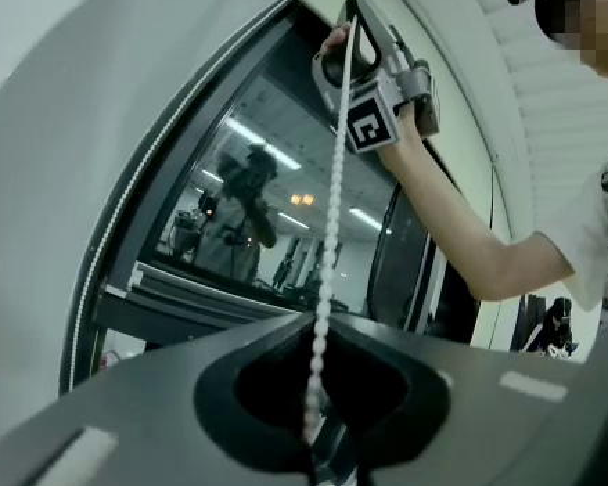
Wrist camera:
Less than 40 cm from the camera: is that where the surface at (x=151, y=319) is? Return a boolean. true
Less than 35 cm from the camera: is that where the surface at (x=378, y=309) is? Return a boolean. false
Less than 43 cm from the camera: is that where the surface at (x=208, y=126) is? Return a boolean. true
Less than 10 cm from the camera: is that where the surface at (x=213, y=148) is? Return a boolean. false
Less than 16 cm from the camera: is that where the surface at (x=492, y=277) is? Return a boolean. false
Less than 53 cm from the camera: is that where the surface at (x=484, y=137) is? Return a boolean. false
